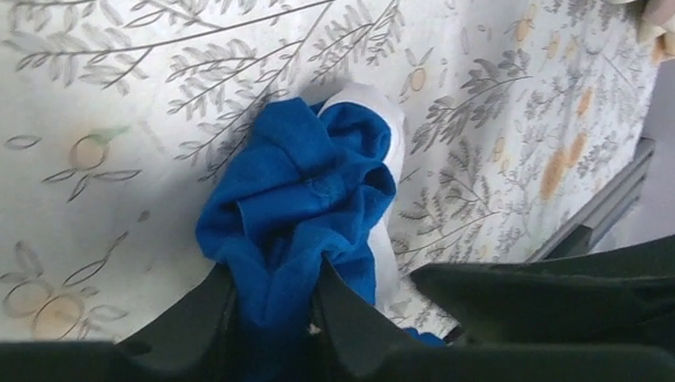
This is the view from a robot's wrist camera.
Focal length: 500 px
> What depth does the camera see pixel 607,141 at?
About 448 millimeters.
> Estimate, in the real 3D scene, the distance from pixel 250,73 to the blue briefs at 301,195.
About 37 millimeters.
> So how far away from us is pixel 43,277 in this picture?
About 108 millimeters.
> quick q: the blue briefs at 301,195 under 67 millimeters from the cam? Yes or no?
No.
> How far off is pixel 625,143 from pixel 43,277?
About 530 millimeters.
> Estimate the true distance between pixel 329,177 and pixel 608,51.
About 321 millimeters.
